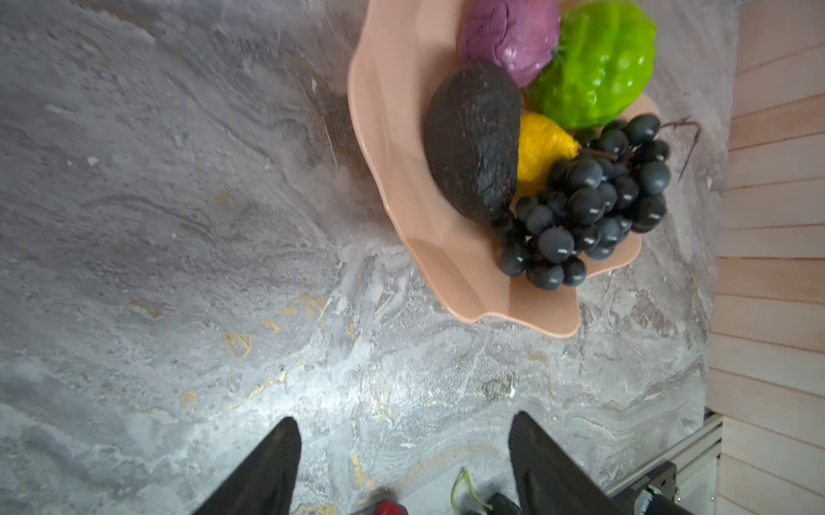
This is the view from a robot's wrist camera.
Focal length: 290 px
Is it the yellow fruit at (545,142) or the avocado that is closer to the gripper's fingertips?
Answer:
The avocado.
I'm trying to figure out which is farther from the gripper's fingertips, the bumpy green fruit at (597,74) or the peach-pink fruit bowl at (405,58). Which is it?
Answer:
The bumpy green fruit.
